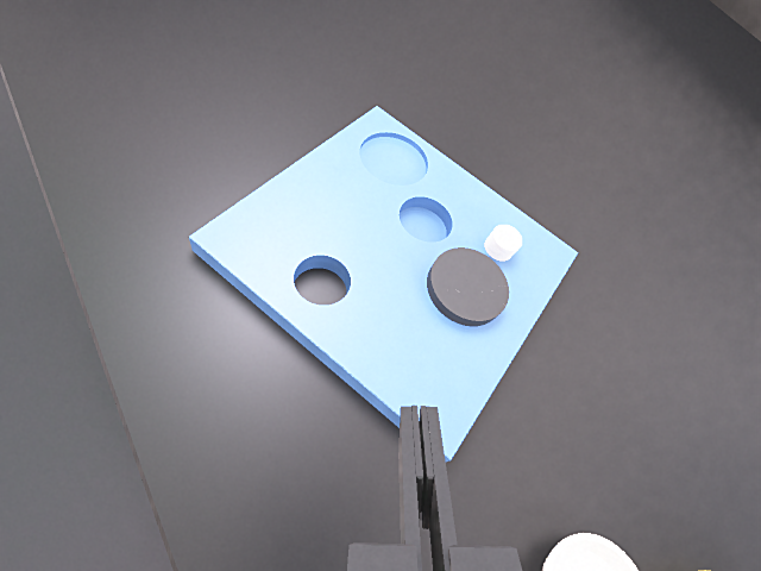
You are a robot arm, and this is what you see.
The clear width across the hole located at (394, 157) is 5cm.
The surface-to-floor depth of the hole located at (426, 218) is 1cm.
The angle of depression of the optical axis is 59°.
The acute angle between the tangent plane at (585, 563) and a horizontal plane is 0°.
